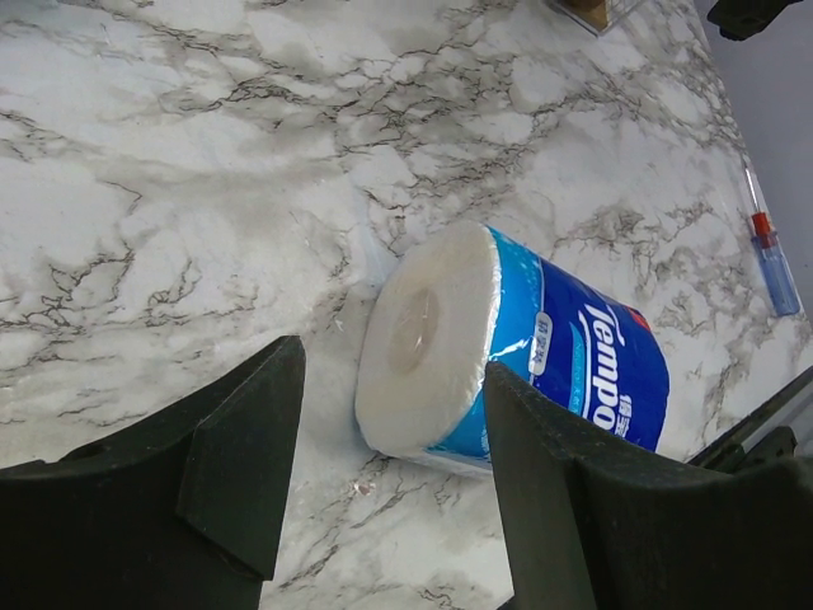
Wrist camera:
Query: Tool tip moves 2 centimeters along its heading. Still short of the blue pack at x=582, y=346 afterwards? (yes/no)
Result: Yes.
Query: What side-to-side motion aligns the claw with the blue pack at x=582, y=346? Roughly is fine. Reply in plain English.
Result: The left/right displacement of the blue pack at x=582, y=346 relative to the tool tip is 8 centimeters right.
